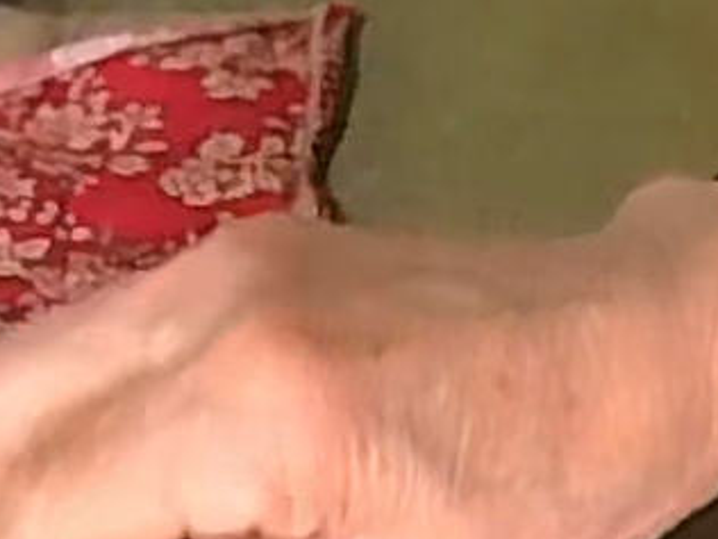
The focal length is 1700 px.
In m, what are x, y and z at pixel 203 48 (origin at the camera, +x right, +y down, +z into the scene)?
(-0.036, -0.051, 0.392)

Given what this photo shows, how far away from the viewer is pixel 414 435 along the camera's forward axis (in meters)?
0.24

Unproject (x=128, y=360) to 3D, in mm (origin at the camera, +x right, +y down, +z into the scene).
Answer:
(-35, 14, 260)

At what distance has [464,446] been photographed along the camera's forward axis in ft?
0.81

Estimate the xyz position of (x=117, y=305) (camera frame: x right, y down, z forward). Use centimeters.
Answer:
(-3.7, 0.6, 26.3)

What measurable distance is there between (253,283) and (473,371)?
0.04m

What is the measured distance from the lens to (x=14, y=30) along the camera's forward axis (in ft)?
1.35

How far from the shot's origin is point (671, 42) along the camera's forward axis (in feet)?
1.37

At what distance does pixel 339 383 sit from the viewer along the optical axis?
238 millimetres

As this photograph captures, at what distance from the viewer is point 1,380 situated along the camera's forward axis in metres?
0.27

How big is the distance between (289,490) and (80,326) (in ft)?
0.16

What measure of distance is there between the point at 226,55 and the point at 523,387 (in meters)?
0.17

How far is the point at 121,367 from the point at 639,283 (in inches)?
3.18

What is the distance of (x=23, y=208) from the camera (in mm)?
369

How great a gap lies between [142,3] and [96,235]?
88 millimetres

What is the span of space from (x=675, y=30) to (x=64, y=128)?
152 mm

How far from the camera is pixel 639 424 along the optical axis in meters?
0.25

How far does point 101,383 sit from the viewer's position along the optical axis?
0.26 metres
